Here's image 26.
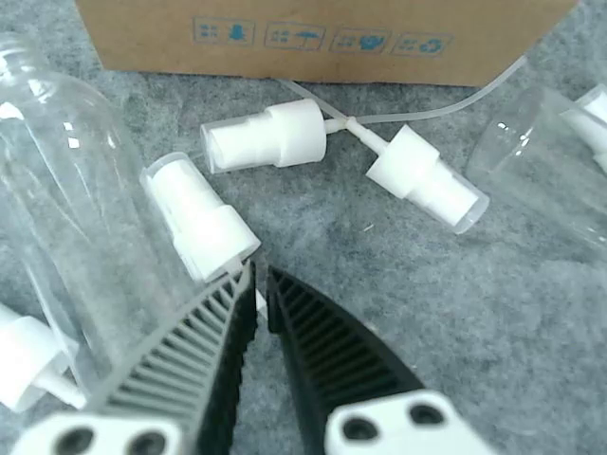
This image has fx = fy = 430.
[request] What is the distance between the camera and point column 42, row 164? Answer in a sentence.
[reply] It's 141 millimetres away.
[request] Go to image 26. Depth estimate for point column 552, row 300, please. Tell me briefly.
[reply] Around 154 millimetres.
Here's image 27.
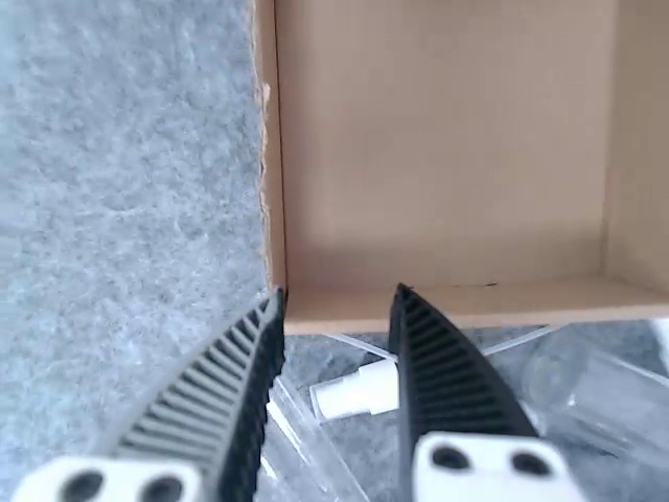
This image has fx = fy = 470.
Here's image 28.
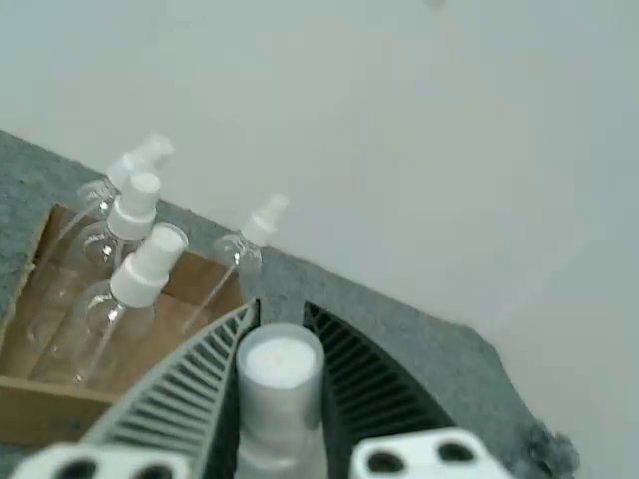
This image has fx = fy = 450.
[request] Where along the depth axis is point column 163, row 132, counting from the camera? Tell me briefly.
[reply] Close to 486 millimetres.
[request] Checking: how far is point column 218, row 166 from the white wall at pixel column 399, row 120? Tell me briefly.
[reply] Roughly 219 millimetres in a straight line.
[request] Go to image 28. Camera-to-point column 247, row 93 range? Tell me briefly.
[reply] Around 476 millimetres.
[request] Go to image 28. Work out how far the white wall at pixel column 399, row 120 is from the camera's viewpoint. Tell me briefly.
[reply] Estimated at 529 millimetres.
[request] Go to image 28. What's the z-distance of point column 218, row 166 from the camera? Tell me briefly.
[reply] Approximately 521 millimetres.
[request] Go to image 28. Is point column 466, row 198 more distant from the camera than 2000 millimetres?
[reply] no
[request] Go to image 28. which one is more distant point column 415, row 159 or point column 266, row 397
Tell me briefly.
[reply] point column 415, row 159
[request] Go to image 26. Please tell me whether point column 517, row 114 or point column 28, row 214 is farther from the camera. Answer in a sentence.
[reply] Point column 517, row 114 is more distant.
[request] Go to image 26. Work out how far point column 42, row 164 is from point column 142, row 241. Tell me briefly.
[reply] Looks like 42 millimetres.
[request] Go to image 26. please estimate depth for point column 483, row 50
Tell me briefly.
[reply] 148 millimetres from the camera.
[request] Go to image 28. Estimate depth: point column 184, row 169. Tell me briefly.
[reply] Depth: 514 millimetres.
